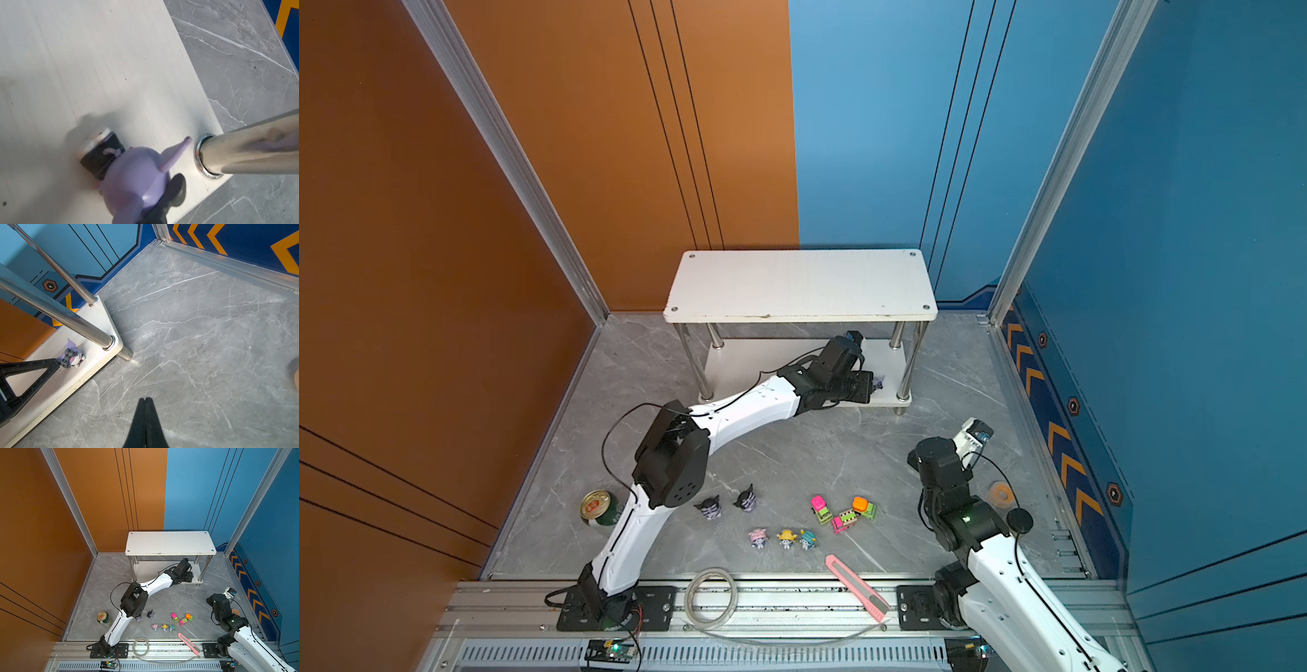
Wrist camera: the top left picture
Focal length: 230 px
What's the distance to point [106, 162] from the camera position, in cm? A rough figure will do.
Approximately 13 cm.
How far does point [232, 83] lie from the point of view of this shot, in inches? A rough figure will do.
Point [232, 83] sits about 12 in away.
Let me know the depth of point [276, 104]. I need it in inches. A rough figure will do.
The camera is 13 in from point [276, 104].
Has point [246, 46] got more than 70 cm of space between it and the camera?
No.
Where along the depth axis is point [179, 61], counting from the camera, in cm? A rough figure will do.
18 cm from the camera.
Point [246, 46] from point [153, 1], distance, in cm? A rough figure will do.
Estimated: 20 cm.
